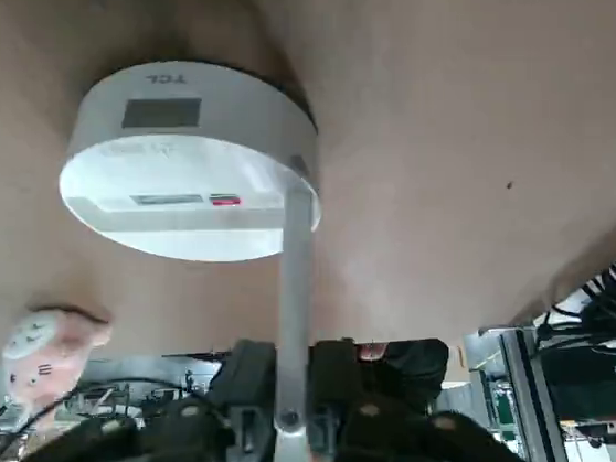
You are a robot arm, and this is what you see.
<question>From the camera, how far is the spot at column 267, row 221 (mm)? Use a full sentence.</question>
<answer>The estimated depth of the spot at column 267, row 221 from the camera is 222 millimetres.</answer>
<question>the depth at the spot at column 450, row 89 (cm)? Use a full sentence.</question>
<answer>The camera is separated from the spot at column 450, row 89 by 18.7 centimetres.</answer>
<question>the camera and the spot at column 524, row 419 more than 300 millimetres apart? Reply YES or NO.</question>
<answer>YES</answer>
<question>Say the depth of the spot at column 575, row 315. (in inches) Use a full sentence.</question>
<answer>The spot at column 575, row 315 has a depth from the camera of 19.9 inches.</answer>
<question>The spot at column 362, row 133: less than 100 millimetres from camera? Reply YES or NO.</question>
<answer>NO</answer>
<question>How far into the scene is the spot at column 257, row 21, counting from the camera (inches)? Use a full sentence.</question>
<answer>Relative to the camera, the spot at column 257, row 21 sits at a depth of 6.1 inches.</answer>
